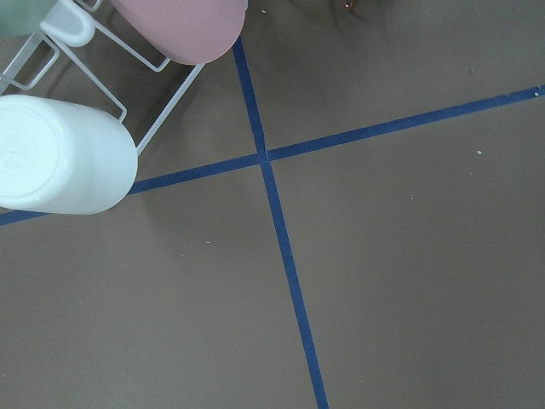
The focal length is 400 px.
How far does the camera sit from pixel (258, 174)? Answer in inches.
Roughly 14.0 inches.
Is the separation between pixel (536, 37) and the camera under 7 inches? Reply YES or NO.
NO.
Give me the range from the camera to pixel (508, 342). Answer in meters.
Roughly 0.376 meters.
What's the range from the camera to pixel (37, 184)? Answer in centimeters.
Roughly 19.3 centimeters.
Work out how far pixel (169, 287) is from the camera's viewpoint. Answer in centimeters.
Roughly 35.6 centimeters.
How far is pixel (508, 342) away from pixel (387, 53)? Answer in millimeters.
Roughly 295 millimeters.
